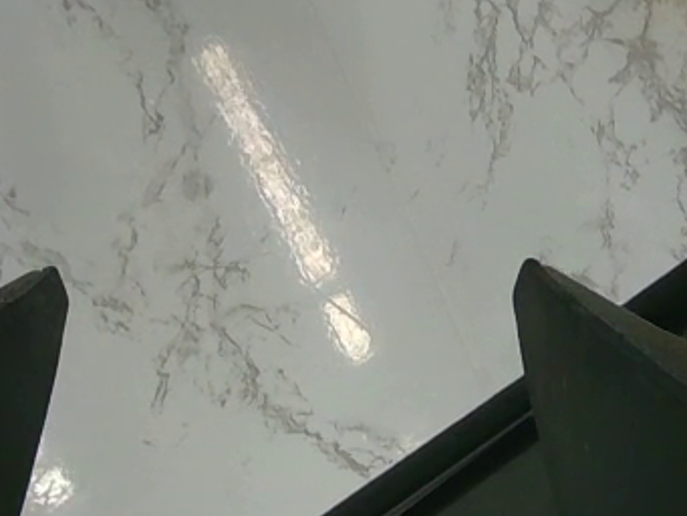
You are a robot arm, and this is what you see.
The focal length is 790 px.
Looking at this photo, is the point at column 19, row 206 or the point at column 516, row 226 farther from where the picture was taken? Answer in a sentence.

In this photo, of the point at column 19, row 206 and the point at column 516, row 226, the more distant one is the point at column 516, row 226.

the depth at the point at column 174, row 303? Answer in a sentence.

The camera is separated from the point at column 174, row 303 by 12.9 inches.

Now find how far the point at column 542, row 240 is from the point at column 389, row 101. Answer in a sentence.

The distance from the point at column 389, row 101 to the point at column 542, row 240 is 4.4 inches.

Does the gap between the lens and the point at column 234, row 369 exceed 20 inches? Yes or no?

no

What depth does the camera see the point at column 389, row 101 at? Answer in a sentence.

The depth of the point at column 389, row 101 is 13.7 inches.

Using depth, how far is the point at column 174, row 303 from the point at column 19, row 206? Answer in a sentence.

The segment joining the point at column 174, row 303 and the point at column 19, row 206 has a length of 2.9 inches.

